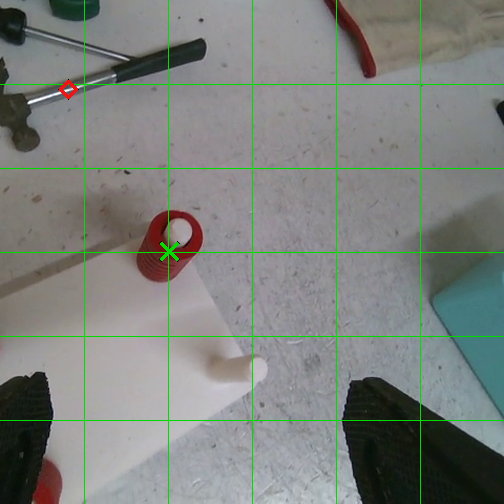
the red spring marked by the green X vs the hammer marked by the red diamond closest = the red spring
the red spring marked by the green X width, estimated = 2.8 cm
